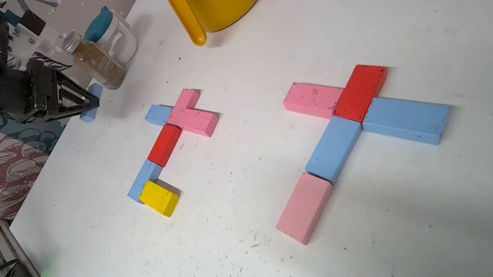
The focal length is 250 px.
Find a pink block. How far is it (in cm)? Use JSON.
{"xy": [311, 192], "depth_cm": 23.8}
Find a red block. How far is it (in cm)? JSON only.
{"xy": [367, 80], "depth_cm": 25.0}
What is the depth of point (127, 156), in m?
0.446
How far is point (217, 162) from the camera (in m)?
0.332
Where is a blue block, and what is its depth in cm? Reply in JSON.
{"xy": [406, 119], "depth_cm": 21.8}
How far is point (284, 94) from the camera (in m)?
0.315
